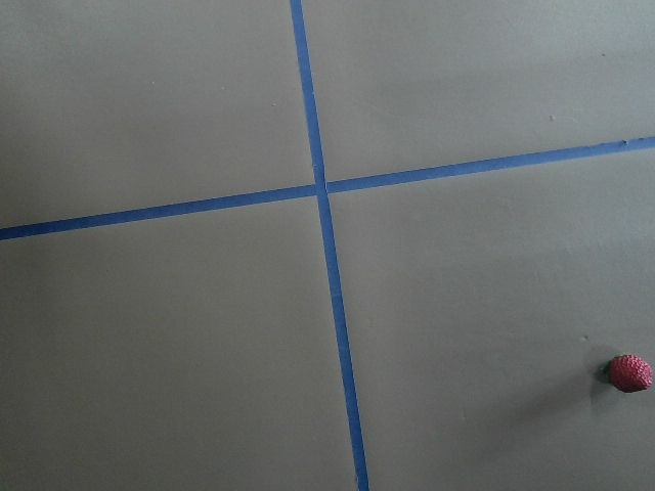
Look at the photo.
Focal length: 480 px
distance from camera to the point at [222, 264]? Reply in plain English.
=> About 41.1 centimetres.
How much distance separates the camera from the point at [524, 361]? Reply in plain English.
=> Somewhere near 40.5 centimetres.
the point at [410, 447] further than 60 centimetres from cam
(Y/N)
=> N
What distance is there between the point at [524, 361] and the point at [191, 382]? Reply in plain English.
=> It comes to 28.5 centimetres.
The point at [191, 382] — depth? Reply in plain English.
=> Estimated at 40.9 centimetres.
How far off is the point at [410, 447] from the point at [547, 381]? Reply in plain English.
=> About 12.9 centimetres, straight-line.
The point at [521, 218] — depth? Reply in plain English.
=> The camera is 40.8 centimetres from the point at [521, 218].
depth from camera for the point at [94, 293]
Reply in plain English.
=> It's about 41.2 centimetres away.
